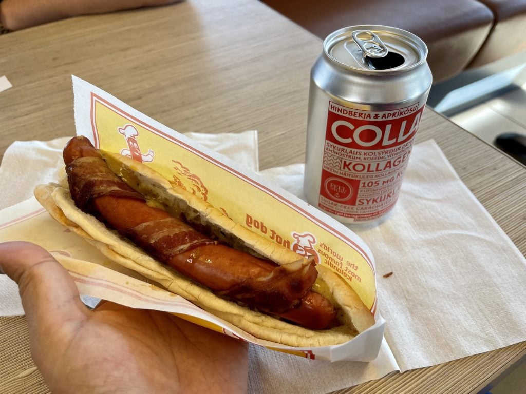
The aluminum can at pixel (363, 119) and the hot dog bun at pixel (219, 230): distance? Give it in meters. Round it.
Roughly 0.09 meters in a straight line.

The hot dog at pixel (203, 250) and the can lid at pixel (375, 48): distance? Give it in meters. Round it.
Roughly 0.13 meters in a straight line.

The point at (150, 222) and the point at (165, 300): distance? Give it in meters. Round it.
Roughly 0.04 meters in a straight line.

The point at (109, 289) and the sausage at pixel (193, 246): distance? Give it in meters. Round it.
Roughly 0.04 meters in a straight line.

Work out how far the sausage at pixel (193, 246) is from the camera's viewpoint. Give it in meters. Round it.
Roughly 0.27 meters.

